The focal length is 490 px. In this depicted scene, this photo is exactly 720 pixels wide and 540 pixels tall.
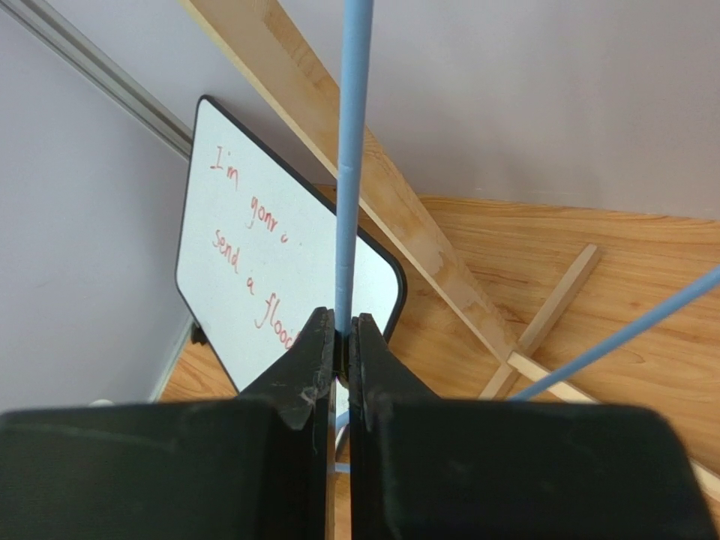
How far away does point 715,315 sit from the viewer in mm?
424

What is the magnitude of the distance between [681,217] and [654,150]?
10.7cm

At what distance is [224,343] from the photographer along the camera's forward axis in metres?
0.615

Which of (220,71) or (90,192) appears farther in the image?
(90,192)

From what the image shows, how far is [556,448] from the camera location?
3.3 cm

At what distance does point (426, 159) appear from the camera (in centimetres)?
54.9

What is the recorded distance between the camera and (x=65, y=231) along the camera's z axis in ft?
2.054

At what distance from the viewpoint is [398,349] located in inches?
21.73

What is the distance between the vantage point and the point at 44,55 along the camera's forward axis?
0.569m

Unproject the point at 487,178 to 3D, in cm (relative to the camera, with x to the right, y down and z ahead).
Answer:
(14.1, -10.1, 53.8)

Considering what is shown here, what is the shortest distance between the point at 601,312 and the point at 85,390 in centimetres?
67.9

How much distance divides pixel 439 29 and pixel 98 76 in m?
0.470

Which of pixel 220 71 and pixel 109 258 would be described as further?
pixel 109 258

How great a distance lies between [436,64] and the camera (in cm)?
40.4

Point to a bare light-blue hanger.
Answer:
[352,169]

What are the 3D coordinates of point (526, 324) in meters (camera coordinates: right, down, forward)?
(0.170, 0.055, 0.497)

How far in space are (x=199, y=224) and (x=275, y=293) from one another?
0.204 meters
